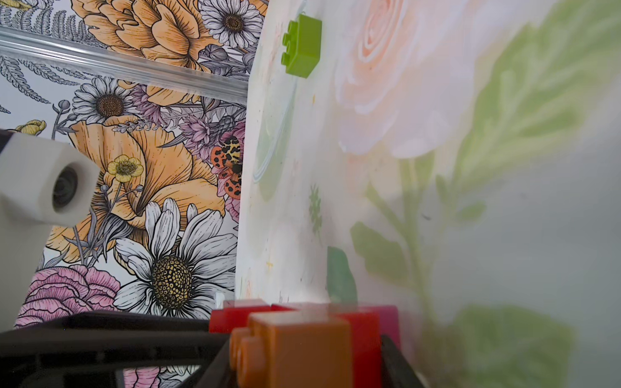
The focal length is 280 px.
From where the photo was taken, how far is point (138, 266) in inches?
22.81

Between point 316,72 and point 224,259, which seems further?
point 224,259

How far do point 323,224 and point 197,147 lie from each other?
1.860 feet

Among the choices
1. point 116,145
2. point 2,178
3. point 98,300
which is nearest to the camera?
point 2,178

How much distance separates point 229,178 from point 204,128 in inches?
5.10

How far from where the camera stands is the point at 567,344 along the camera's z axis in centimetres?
6.0

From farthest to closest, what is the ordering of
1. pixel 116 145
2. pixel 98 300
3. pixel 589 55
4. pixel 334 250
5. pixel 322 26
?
1. pixel 116 145
2. pixel 98 300
3. pixel 322 26
4. pixel 334 250
5. pixel 589 55

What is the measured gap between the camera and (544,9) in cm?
6.8

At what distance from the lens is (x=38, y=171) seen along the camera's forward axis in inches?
4.48

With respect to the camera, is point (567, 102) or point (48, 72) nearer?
point (567, 102)

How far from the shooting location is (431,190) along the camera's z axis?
0.10m

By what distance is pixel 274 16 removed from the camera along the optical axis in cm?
42.0

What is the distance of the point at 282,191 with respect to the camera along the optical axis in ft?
0.96

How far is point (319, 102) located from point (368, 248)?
0.12 metres

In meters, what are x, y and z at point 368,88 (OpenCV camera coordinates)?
(0.030, -0.051, 0.145)

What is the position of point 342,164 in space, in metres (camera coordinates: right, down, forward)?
(0.019, -0.016, 0.167)

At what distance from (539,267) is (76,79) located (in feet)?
2.64

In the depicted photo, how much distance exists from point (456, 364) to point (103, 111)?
0.75 m

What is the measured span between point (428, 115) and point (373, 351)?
3.02 inches

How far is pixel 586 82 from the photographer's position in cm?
6.0

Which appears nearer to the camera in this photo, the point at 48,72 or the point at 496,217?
the point at 496,217

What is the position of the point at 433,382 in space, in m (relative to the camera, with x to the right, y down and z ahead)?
(0.040, 0.057, 0.093)

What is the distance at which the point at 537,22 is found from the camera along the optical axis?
7.0cm
